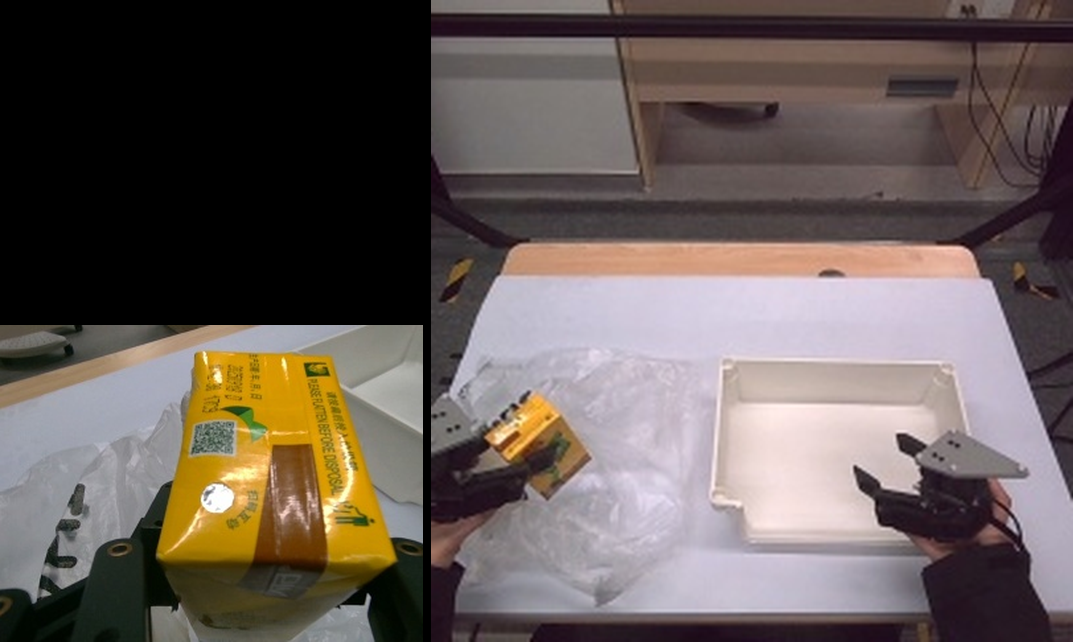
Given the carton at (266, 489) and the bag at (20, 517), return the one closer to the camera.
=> The carton.
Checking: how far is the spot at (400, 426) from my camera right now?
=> 21.9 cm.
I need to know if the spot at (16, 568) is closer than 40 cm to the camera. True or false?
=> True.
